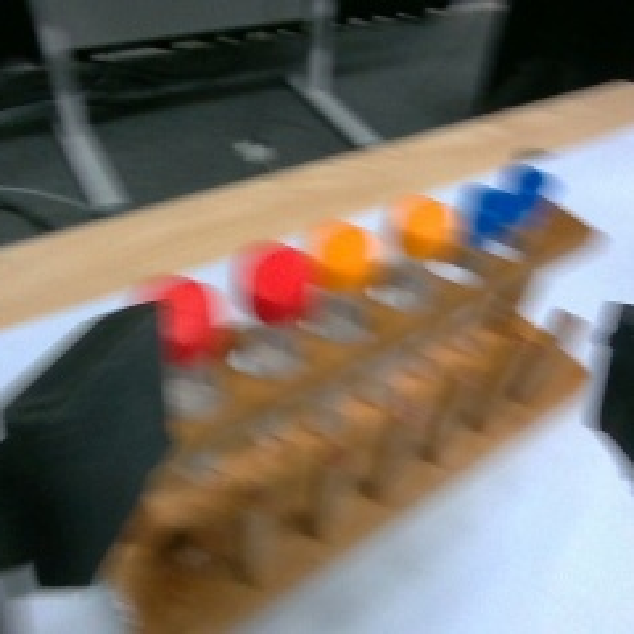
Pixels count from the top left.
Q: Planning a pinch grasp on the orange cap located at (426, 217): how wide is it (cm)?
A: 2.1 centimeters
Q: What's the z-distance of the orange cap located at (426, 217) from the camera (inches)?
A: 7.2 inches
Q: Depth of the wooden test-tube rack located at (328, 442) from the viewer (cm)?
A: 24.6 centimeters
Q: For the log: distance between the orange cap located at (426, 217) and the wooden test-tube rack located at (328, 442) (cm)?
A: 11.0 centimeters
